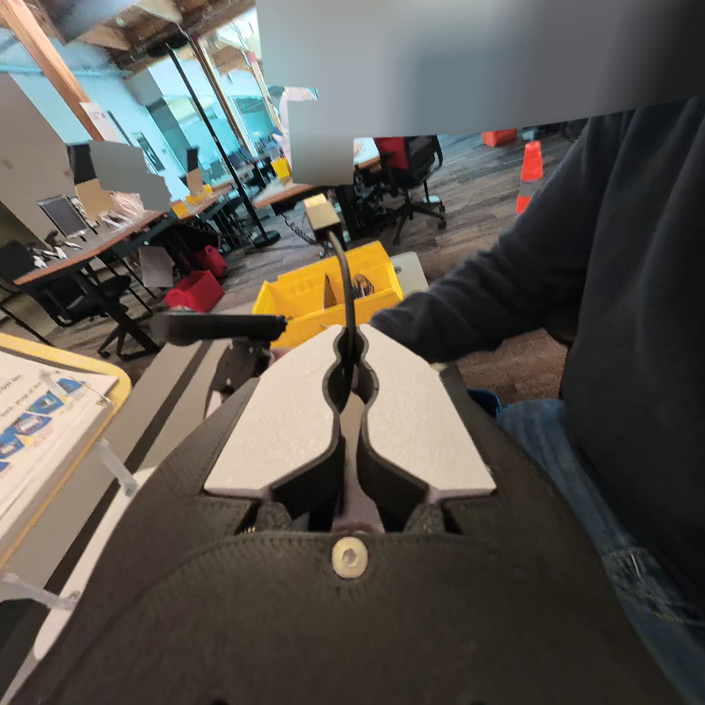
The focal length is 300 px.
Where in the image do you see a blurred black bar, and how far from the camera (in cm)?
[221, 326], 27.1 cm

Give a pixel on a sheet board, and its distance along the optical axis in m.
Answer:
(45,412), 0.347 m

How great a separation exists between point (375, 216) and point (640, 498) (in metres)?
2.890

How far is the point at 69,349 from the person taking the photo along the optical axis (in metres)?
3.349

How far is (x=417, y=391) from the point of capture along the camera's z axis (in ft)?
0.291

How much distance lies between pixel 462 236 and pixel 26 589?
8.432 ft

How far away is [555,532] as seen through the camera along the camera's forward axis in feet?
0.183

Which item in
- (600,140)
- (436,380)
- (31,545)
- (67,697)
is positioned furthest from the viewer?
(31,545)

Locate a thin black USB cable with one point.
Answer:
[345, 282]

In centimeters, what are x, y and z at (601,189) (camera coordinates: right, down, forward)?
(23.6, -15.5, 28.1)

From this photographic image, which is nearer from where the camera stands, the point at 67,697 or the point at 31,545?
the point at 67,697

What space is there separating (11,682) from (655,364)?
715mm

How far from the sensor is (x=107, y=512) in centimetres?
46.6

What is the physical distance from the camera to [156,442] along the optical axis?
55.9 centimetres

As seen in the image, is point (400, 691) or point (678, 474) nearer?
point (400, 691)

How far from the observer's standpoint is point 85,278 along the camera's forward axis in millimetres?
2098

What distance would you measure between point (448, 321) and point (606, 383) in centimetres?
16.9

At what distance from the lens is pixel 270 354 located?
0.301 metres

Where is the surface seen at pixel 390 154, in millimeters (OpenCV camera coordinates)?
(271, -1425, 2132)

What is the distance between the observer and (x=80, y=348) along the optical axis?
10.686 feet
